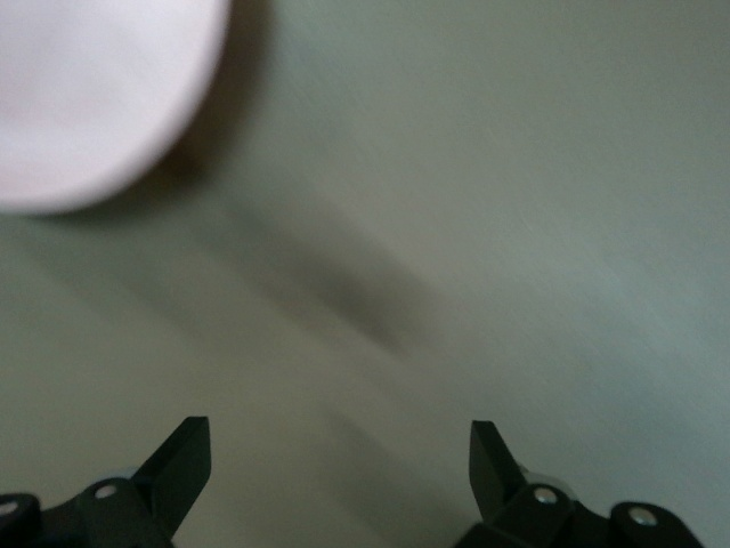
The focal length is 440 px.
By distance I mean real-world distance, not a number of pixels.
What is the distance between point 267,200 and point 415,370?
10.6 cm

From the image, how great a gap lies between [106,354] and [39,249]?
0.062 meters

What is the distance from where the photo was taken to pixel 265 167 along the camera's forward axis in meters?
0.199

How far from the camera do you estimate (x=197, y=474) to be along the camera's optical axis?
141 millimetres

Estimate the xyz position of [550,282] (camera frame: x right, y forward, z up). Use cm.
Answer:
(8.2, 19.8, -0.2)

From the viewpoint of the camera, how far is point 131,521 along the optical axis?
88 mm

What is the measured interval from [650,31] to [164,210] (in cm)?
22.1

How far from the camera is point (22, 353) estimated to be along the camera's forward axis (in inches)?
9.17

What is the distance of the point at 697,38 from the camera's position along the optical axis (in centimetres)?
17.3

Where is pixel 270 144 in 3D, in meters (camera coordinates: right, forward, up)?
(-0.044, 0.197, 0.060)

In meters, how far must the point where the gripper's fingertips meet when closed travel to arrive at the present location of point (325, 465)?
0.073

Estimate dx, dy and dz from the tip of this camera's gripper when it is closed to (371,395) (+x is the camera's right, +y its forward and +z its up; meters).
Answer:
(0.012, 0.053, 0.005)

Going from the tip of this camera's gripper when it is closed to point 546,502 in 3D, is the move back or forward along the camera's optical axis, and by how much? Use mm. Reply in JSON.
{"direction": "back", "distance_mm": 63}

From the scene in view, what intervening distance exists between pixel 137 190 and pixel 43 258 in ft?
0.212

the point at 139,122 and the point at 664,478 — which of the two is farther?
the point at 664,478

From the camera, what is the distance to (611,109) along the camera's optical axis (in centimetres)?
18.1

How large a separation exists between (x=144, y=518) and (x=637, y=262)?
201 millimetres

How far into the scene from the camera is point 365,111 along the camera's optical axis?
19.1cm

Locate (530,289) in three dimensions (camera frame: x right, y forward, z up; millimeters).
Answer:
(73, 199, -5)

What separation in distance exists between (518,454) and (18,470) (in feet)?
0.899

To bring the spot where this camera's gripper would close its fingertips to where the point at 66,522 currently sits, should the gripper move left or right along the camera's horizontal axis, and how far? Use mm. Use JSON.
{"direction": "left", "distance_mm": 59}

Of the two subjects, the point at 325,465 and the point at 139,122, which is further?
the point at 325,465

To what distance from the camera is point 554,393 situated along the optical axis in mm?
208

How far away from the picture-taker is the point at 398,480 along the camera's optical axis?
0.225 metres
